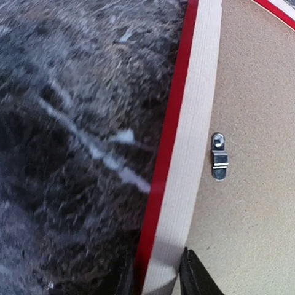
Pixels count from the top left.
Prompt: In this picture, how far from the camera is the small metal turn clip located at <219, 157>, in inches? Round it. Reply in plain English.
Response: The small metal turn clip located at <219, 157> has a depth from the camera of 4 in.

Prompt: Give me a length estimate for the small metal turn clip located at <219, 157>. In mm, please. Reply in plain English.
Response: The true length of the small metal turn clip located at <219, 157>, not its pixel size, is 25 mm.

